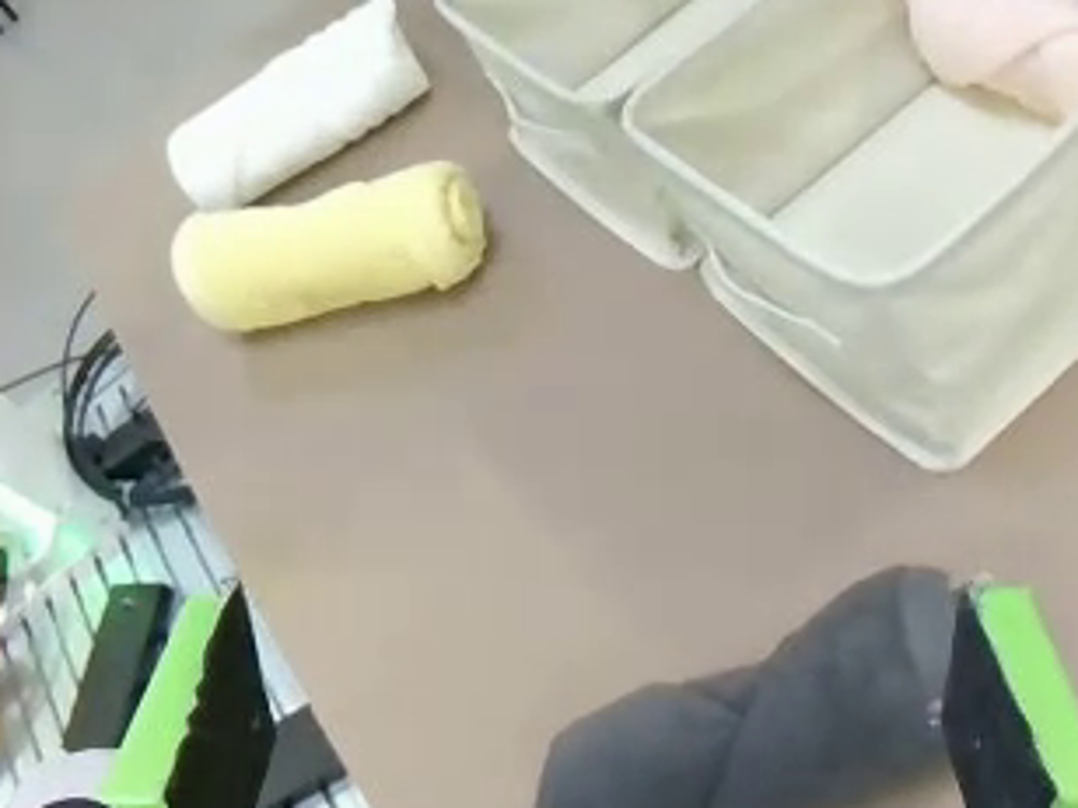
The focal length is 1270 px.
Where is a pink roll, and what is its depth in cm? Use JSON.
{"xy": [1002, 26], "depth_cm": 68.4}
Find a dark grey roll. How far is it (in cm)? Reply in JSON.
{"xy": [684, 771], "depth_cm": 49.2}
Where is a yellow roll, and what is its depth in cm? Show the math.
Position in the image: (372, 243)
Edge pixels: (319, 201), (342, 307)
Apparent span = sqrt((342 - 319)**2 + (307 - 201)**2) = 108 px
Real span ~ 7.2 cm
Distance from the camera = focal length * real span / apparent span = 1270 * 7.2 / 108 = 84.7 cm
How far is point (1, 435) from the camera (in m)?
1.020
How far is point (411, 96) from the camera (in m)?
0.995
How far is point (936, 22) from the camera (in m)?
0.719
